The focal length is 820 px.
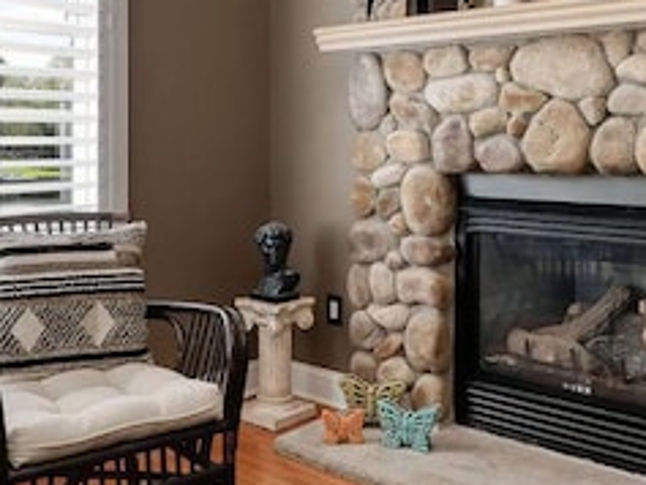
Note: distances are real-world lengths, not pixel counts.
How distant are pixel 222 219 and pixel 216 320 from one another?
4.21 ft

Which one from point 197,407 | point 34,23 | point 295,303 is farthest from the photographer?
point 295,303

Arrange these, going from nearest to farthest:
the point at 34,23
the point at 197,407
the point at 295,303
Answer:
the point at 197,407 → the point at 34,23 → the point at 295,303

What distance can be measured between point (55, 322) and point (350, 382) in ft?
4.31

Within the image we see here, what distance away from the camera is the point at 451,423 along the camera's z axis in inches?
131

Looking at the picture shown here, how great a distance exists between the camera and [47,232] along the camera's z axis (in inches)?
107

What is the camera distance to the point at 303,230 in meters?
3.85

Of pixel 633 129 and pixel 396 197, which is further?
pixel 396 197

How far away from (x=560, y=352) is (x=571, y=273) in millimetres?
293

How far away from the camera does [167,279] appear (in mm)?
3542

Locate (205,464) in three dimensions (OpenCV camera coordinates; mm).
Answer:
(-325, 600, 2374)

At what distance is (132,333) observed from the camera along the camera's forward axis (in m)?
2.62

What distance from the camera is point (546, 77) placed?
283cm

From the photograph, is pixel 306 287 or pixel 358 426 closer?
pixel 358 426

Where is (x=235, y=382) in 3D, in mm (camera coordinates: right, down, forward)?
(-246, 382, 2378)

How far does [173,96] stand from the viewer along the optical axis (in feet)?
11.4

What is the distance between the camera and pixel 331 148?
12.1 ft

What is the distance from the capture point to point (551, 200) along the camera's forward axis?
2.96 m

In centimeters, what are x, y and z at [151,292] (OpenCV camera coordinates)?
(-72, 20, 350)

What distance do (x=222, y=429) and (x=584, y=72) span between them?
5.39 ft

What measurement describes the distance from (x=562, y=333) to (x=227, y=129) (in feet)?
5.53

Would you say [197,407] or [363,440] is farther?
[363,440]

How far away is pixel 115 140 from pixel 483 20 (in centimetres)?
151
